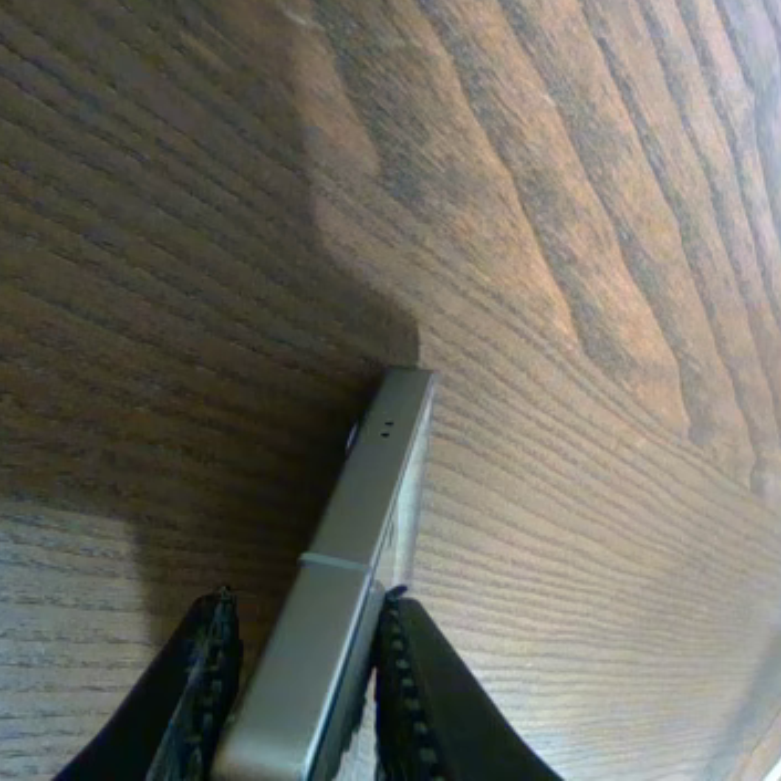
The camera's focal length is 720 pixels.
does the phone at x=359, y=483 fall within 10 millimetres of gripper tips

no

